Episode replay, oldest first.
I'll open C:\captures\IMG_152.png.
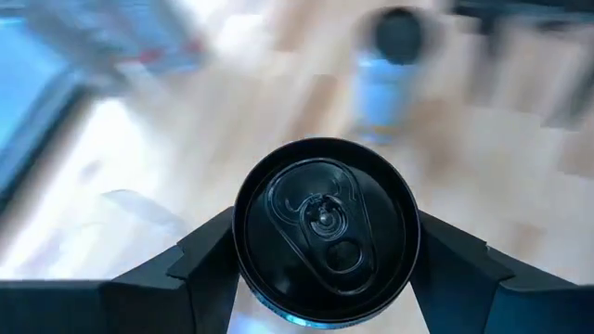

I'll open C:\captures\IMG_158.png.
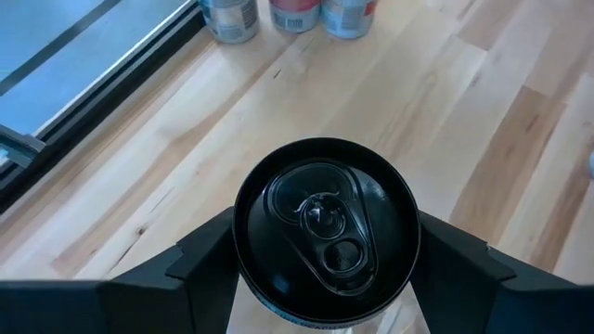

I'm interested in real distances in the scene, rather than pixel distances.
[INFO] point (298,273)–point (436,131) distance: 24.8 cm
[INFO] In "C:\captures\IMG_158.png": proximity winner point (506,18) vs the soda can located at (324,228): The soda can located at (324,228)
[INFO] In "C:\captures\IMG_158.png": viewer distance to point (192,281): 6.3 cm
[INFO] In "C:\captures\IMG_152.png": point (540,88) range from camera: 36.0 cm
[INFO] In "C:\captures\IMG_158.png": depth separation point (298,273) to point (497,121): 20.3 cm
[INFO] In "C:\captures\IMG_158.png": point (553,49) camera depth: 31.8 cm
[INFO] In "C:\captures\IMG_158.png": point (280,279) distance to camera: 8.6 cm
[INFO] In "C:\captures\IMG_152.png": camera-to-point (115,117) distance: 44.1 cm
